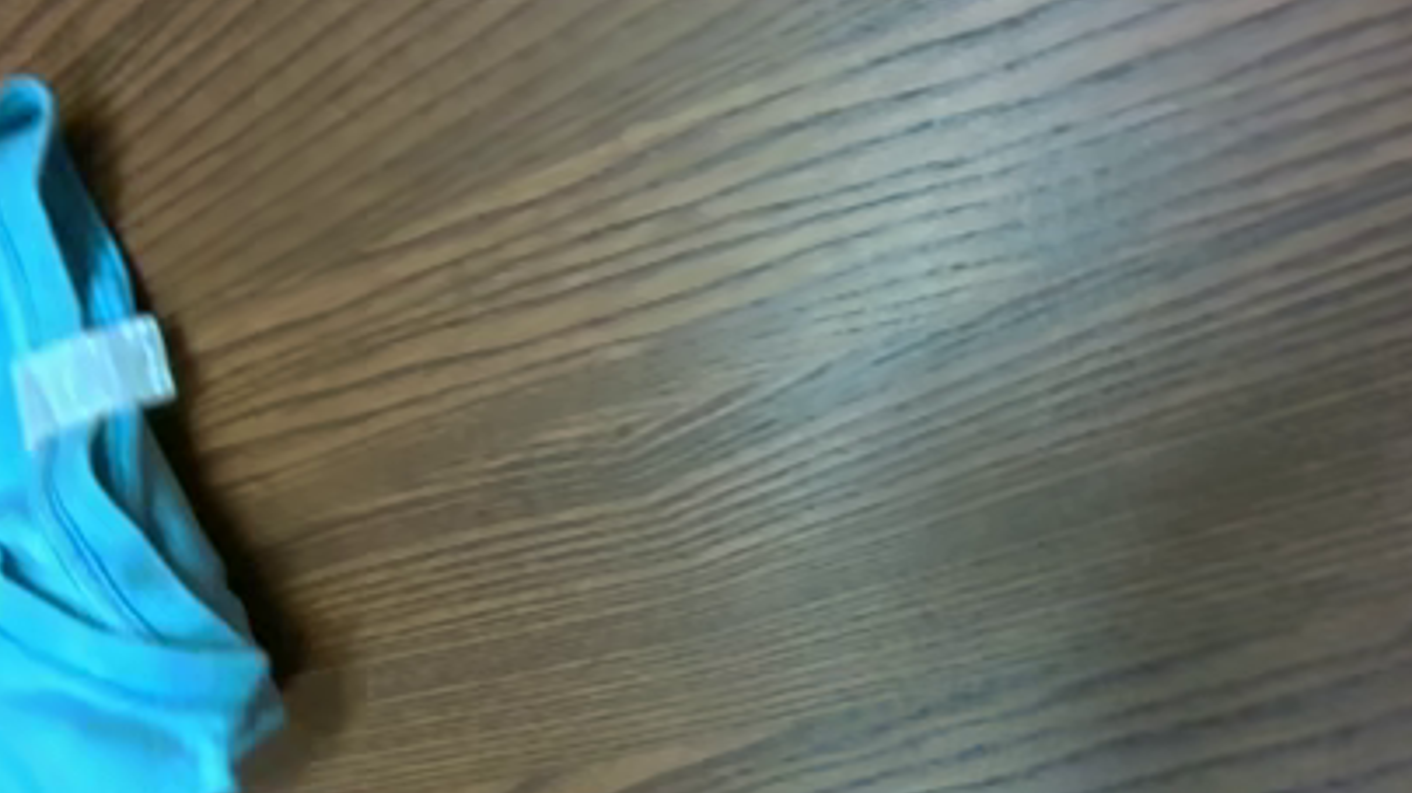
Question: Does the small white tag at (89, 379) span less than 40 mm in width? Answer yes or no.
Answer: Yes

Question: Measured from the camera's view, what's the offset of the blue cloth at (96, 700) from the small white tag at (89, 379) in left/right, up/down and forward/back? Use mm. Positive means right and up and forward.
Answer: [3, -98, -3]

